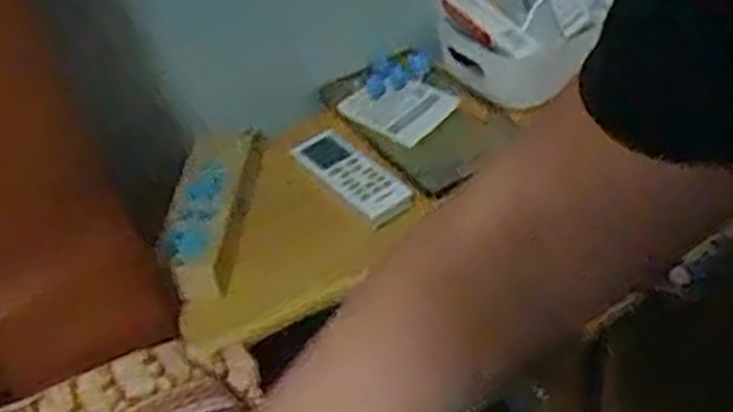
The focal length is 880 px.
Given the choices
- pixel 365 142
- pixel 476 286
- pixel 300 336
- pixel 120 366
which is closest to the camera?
pixel 476 286

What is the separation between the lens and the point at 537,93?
800 mm

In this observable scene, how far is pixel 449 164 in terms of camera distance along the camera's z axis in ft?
2.573

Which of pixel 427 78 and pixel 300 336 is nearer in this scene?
pixel 300 336

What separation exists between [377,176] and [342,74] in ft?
0.466

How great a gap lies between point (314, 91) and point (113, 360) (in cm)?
32.5

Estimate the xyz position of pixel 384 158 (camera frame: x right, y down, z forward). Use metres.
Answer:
(0.016, -0.043, 0.780)

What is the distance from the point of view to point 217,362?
641mm

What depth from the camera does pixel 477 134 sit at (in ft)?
2.617

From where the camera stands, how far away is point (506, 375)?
14.75 inches

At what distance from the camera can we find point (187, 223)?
2.289 feet

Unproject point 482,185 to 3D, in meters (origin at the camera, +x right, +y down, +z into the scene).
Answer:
(0.049, -0.009, 0.373)

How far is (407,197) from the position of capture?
28.99 inches

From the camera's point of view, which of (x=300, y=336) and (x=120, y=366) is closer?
(x=120, y=366)

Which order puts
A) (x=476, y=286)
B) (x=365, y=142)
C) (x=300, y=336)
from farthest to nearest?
(x=365, y=142), (x=300, y=336), (x=476, y=286)

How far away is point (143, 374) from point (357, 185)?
0.241m

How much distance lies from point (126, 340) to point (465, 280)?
339mm

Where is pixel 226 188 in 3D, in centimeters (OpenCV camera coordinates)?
(-11.5, -1.5, 72.5)

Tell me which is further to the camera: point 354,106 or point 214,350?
point 354,106

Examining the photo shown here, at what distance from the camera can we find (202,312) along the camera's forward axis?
0.657 m

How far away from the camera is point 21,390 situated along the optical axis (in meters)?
0.604

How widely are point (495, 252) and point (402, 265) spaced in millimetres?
40

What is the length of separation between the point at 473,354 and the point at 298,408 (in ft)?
0.255
